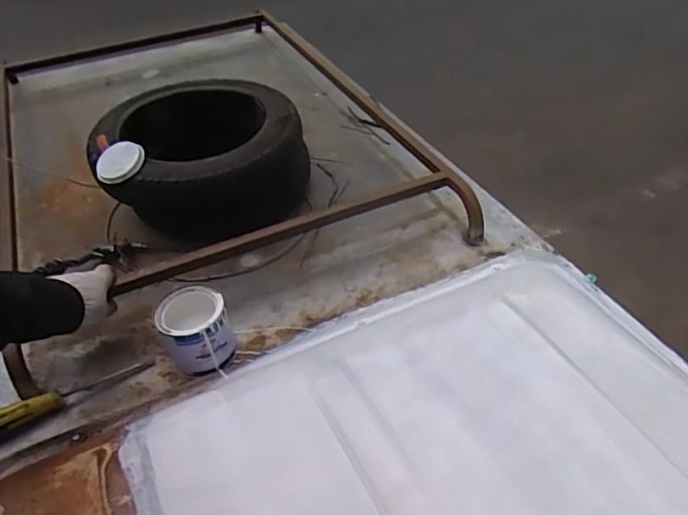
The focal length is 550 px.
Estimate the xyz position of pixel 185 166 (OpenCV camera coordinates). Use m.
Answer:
(-0.243, -0.139, 0.840)

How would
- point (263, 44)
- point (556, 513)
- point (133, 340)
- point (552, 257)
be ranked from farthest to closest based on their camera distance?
1. point (263, 44)
2. point (552, 257)
3. point (133, 340)
4. point (556, 513)

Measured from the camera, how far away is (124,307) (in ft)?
2.739

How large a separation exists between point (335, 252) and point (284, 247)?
3.40 inches

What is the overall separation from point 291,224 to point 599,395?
480mm

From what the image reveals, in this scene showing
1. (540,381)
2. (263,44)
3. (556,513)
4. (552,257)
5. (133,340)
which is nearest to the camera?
(556,513)

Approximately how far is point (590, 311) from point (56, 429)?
2.351 ft

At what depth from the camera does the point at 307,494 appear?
1.802 ft

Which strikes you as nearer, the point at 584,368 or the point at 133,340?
the point at 584,368

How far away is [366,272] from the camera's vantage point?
87.6 centimetres

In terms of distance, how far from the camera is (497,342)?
2.204 ft

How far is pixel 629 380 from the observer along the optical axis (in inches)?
24.95

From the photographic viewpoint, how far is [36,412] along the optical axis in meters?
0.680

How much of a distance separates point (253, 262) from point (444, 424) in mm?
436

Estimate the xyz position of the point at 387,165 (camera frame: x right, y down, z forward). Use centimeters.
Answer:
(9.0, -18.9, 112.2)

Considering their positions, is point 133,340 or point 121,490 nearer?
point 121,490

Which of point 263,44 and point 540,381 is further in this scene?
point 263,44

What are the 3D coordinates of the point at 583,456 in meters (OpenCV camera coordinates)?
(0.246, 0.204, 0.558)

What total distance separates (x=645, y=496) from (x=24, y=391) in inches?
28.03

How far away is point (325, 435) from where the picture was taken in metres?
0.590

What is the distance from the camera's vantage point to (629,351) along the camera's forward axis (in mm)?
684

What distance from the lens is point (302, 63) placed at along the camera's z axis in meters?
1.384

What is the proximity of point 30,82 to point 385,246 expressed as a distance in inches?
41.59
